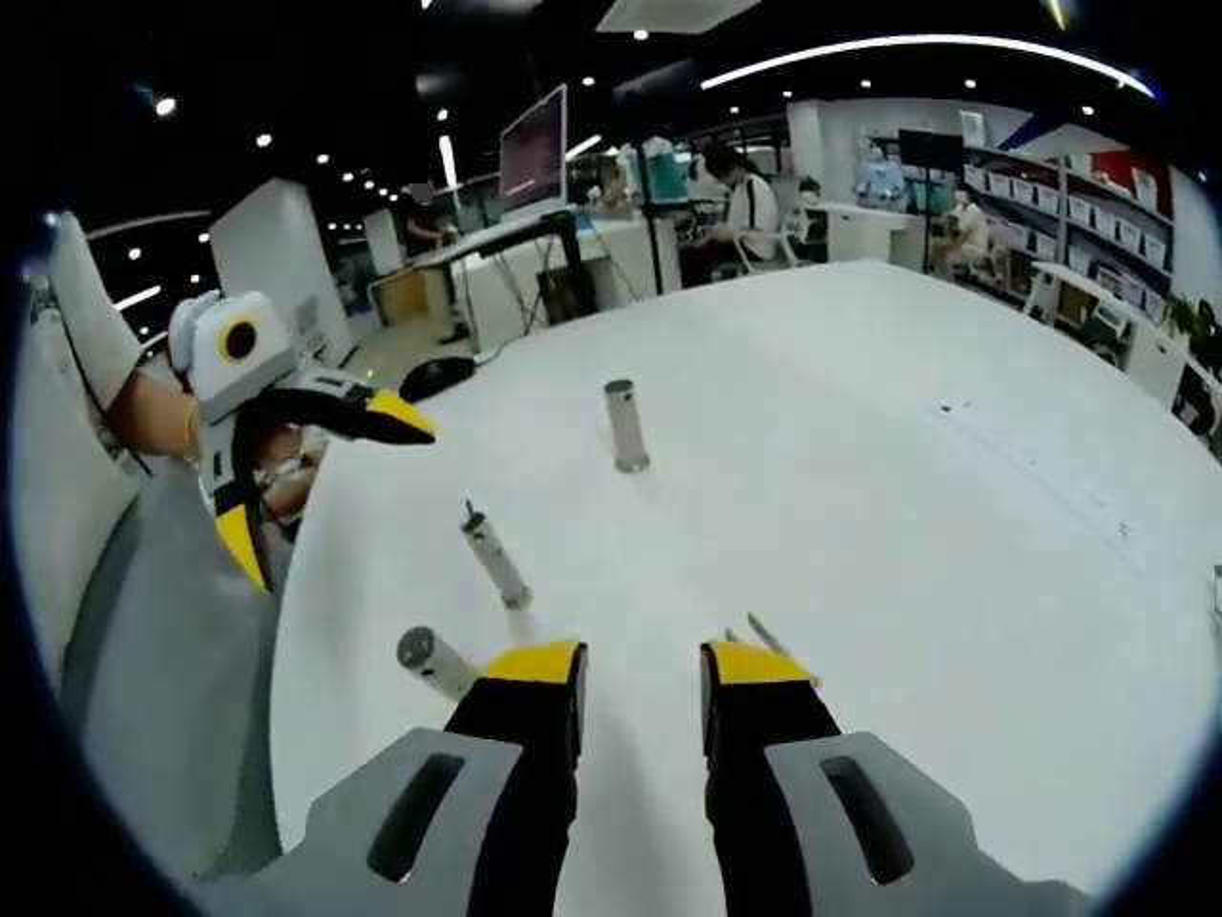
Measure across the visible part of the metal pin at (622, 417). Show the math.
Real size ≈ 6.6 cm
Opposite edges: (614, 380), (635, 472)
Apparent size = sqrt((635 - 614)^2 + (472 - 380)^2) = 94 px
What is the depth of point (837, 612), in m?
0.175
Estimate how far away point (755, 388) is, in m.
0.354
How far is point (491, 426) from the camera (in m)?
0.373
